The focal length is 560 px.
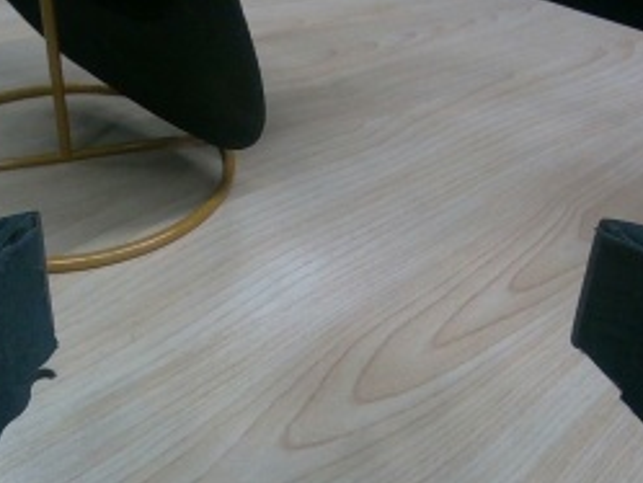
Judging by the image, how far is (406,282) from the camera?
223mm

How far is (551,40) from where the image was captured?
49.8cm

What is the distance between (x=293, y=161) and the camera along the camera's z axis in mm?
283

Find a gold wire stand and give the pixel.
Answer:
(65, 156)

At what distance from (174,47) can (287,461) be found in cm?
14.2

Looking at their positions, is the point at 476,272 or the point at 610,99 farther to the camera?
the point at 610,99

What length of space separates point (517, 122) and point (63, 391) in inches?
11.79

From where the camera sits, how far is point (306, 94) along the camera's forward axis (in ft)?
1.14

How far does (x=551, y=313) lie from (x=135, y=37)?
0.19 metres

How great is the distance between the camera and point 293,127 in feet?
1.02

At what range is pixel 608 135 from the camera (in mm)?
358

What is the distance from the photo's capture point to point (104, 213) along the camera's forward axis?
0.23m

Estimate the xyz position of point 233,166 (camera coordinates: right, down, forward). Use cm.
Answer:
(-4.2, -3.6, 26.3)

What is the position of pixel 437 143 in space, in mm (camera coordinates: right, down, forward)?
(64, -55, 320)

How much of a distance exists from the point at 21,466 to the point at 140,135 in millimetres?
181

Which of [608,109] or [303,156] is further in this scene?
[608,109]

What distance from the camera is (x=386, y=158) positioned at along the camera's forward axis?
0.30 meters

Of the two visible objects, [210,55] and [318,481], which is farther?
[210,55]
